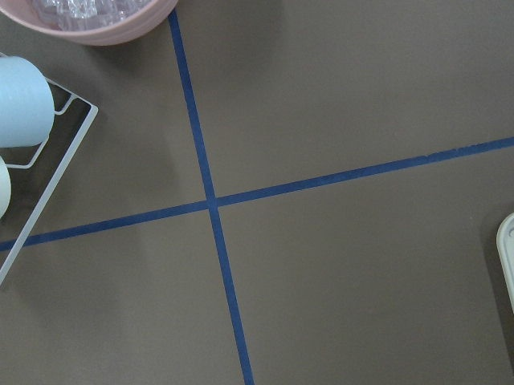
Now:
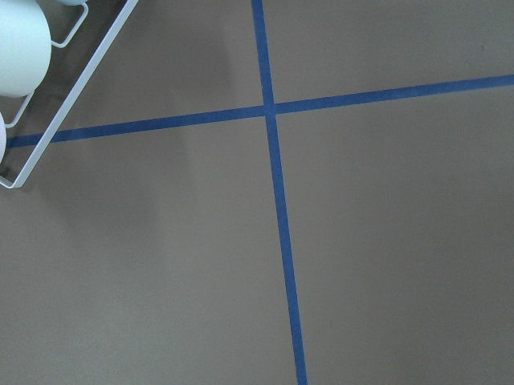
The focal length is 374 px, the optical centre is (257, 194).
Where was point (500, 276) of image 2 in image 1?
[433, 335]
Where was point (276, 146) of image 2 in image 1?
[220, 234]
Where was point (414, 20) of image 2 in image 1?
[330, 117]
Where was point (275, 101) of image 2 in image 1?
[216, 196]
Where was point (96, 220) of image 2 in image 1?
[66, 312]
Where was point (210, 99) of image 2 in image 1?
[160, 199]
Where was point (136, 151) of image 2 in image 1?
[97, 249]
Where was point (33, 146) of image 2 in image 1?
[8, 250]
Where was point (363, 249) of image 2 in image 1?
[306, 320]
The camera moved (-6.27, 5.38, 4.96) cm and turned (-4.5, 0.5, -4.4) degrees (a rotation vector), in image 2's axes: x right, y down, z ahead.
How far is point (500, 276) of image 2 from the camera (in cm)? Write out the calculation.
Same point in image 1: (433, 335)
Lens distortion: small
Corrected for the turn = (433, 335) rotated by (4.5, -0.5, 4.4) degrees = (414, 314)
Disparity in x = 414 - 500 = -86 px
Pixels from centre = 414 - 257 = 157 px
Depth = (focal length × move right - pixels from centre × move ahead) / disparity = (374 × (-6.27) - 157 × 4.96) / (-86) = (-2344.98 - 778.72) / (-86) = -3123.7 / (-86) = 36.3 cm
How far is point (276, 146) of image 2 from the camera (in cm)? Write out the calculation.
Same point in image 1: (220, 234)
Lens distortion: small
Corrected for the turn = (220, 234) rotated by (4.5, -0.5, 4.4) degrees = (215, 201)
Disparity in x = 215 - 276 = -61 px
Pixels from centre = 215 - 257 = -42 px
Depth = (focal length × move right - pixels from centre × move ahead) / disparity = (374 × (-6.27) - (-42) × 4.96) / (-61) = (-2344.98 - (-208.32)) / (-61) = -2136.66 / (-61) = 35.0 cm
